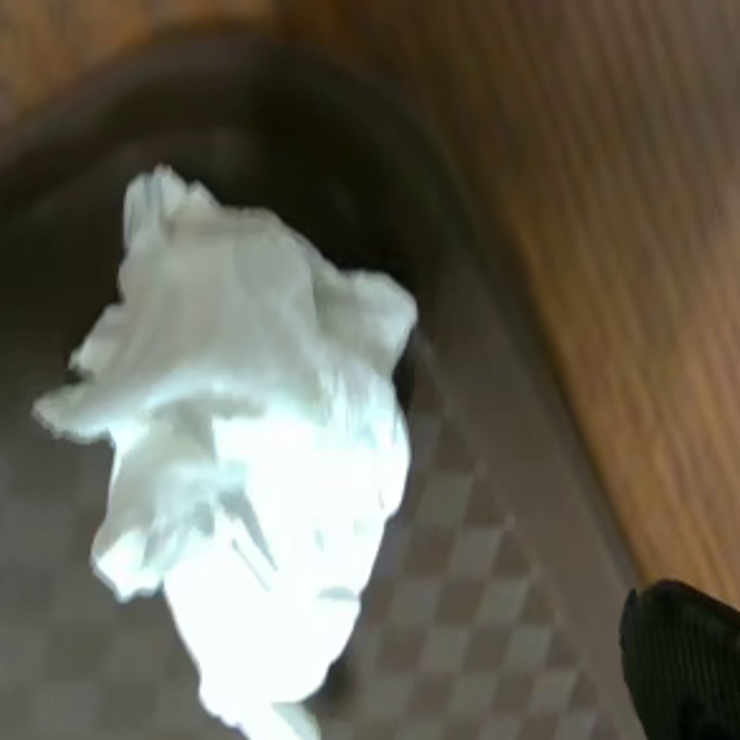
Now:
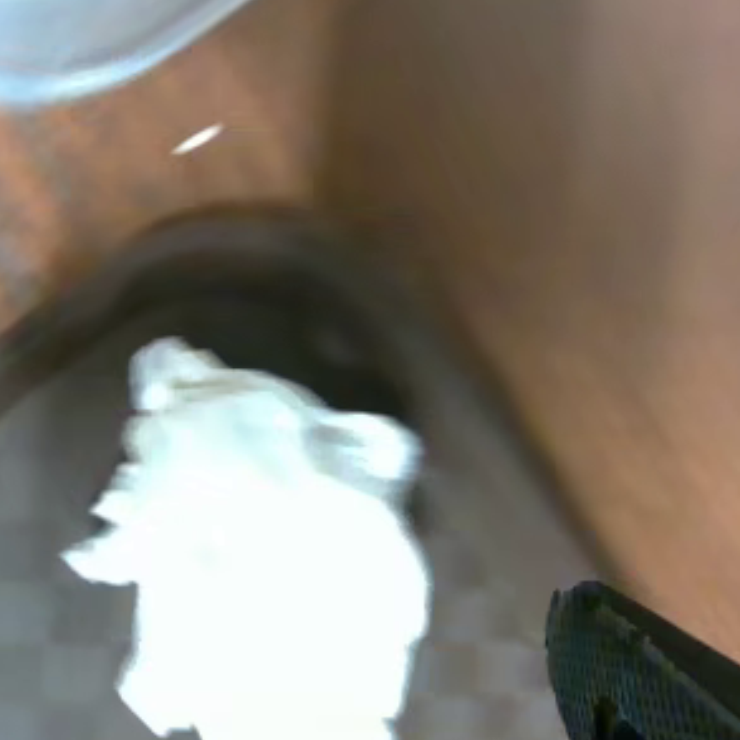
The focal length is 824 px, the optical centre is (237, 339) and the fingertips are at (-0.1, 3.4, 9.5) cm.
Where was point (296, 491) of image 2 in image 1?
[300, 353]
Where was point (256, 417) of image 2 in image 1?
[265, 267]
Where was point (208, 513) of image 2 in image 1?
[203, 372]
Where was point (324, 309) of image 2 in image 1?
[340, 154]
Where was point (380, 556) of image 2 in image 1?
[370, 438]
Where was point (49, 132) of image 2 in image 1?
out of view
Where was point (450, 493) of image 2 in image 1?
[442, 367]
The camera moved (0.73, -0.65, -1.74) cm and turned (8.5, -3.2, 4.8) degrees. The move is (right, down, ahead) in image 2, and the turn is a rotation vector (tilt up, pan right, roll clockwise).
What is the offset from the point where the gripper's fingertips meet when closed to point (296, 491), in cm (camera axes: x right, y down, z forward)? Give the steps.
Match in image 1: (300, 353)
Lens distortion: small
Without the rotation = (300, 353) rotated by (-8.5, 3.2, -4.8) degrees = (354, 469)
Shift in x = 354 − 296 = 58 px
Pixels from centre = 354 − 237 = 117 px
Depth = (focal length × move right − pixels from centre × move ahead) ÷ shift = (824 × 0.73 − 117 × (-1.74)) ÷ 58 = (601.52 − (-203.58)) ÷ 58 = 805.1 ÷ 58 = 13.9 cm
Right of the camera = (x − centre x) × depth ÷ focal length = (296 − 237) × 13.9 ÷ 824 = 1.0 cm
Down from the camera = (y − centre y) × depth ÷ focal length = (491 − 339) × 13.9 ÷ 824 = 2.6 cm
From the fingertips = (right, down, depth) − fingertips = (1.0, 2.6, 13.9) − (-0.1, 3.4, 9.5) = (1.1, -0.8, 4.4) cm
Between the fingers? no
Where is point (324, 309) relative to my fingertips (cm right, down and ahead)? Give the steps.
Match in image 1: (340, 154)
Lens distortion: small
Without the rotation = (340, 154) rotated by (-8.5, 3.2, -4.8) degrees = (374, 268)
Shift in x = 374 − 324 = 50 px
Pixels from centre = 374 − 237 = 137 px
Depth = (focal length × move right − pixels from centre × move ahead) ÷ shift = (824 × 0.73 − 137 × (-1.74)) ÷ 50 = (601.52 − (-238.38)) ÷ 50 = 839.9 ÷ 50 = 16.8 cm
Right of the camera = (x − centre x) × depth ÷ focal length = (324 − 237) × 16.8 ÷ 824 = 1.8 cm
Down from the camera = (y − centre y) × depth ÷ focal length = (309 − 339) × 16.8 ÷ 824 = -0.6 cm
From the fingertips = (right, down, depth) − fingertips = (1.8, -0.6, 16.8) − (-0.1, 3.4, 9.5) = (1.9, -4.0, 7.3) cm
Between the fingers? no
